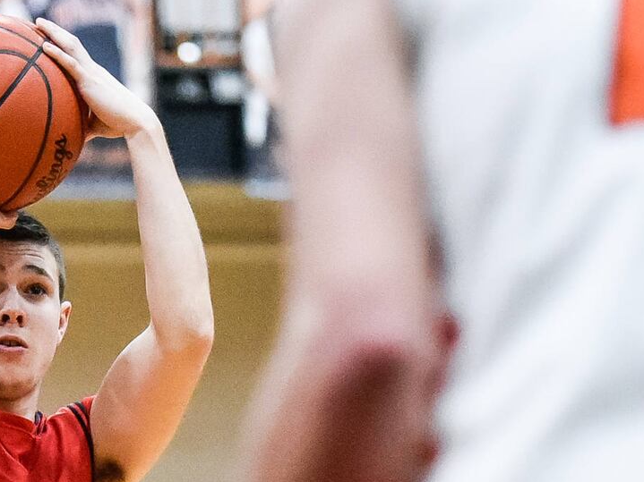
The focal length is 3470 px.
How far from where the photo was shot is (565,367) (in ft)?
6.12

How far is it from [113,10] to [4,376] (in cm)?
672

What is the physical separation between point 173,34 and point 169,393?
723cm

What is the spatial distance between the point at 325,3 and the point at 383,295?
9.5 inches

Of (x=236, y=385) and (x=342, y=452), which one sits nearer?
(x=342, y=452)

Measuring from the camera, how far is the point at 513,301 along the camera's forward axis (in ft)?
6.27

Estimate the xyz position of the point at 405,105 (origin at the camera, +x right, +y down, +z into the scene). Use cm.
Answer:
(5, -8, 196)

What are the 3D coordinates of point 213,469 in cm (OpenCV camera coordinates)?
(-49, 103, 1558)

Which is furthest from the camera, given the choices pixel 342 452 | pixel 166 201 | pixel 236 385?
pixel 236 385

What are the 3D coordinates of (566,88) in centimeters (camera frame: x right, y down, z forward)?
(14, -8, 194)

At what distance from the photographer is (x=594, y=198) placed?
1.90 m

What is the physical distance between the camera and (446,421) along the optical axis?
6.33 feet

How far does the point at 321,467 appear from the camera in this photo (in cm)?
182

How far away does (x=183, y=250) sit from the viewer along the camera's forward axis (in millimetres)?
5979

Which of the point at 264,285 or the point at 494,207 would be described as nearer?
the point at 494,207

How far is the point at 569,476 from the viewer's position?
6.04 ft

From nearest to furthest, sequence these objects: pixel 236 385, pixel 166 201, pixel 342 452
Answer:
pixel 342 452, pixel 166 201, pixel 236 385

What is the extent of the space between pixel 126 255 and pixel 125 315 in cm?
27

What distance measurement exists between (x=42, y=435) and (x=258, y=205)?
8885 mm

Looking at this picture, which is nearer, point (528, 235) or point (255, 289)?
point (528, 235)

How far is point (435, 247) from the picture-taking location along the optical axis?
1984mm

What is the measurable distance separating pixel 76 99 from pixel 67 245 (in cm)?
920

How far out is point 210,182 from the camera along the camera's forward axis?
46.2ft
